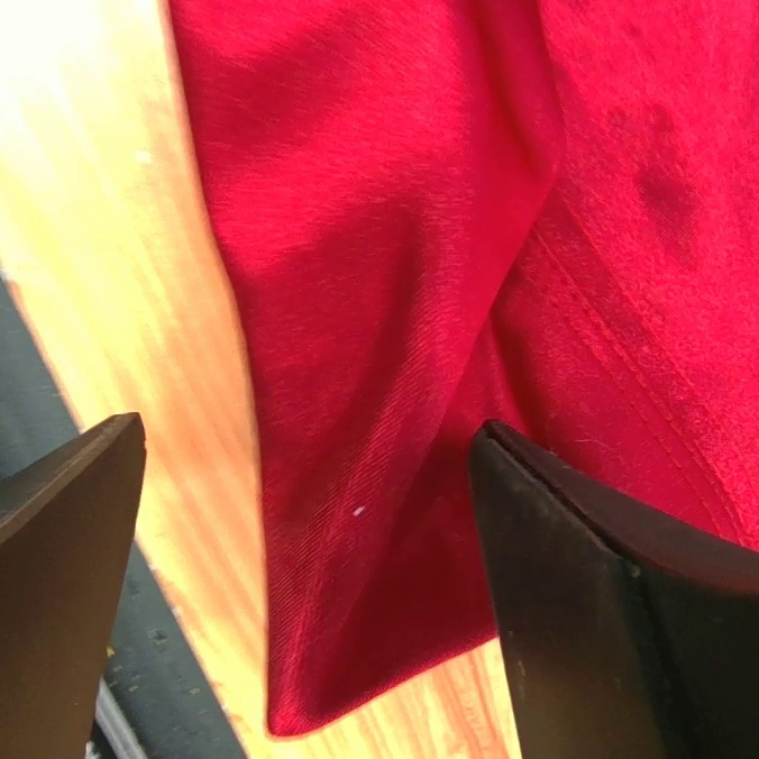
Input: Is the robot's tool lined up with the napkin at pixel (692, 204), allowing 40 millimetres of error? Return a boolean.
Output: false
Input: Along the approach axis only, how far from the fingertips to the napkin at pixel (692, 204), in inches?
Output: 1.6 inches
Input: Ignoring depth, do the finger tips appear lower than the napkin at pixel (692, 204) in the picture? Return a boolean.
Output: true
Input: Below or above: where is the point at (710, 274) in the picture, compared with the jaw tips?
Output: above
